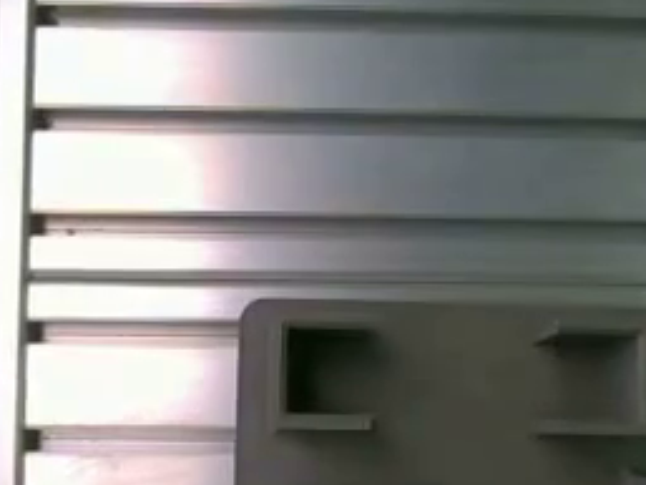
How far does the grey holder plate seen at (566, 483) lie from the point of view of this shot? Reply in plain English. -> Maybe 354 mm.
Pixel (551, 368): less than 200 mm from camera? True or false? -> False.
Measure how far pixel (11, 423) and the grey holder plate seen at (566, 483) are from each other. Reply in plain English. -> It comes to 205 mm.
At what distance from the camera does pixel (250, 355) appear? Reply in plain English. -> Depth: 364 mm.
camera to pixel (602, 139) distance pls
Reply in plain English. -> 385 mm from the camera.
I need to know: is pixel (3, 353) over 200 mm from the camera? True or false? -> True.
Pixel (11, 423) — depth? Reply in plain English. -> Somewhere near 366 mm.
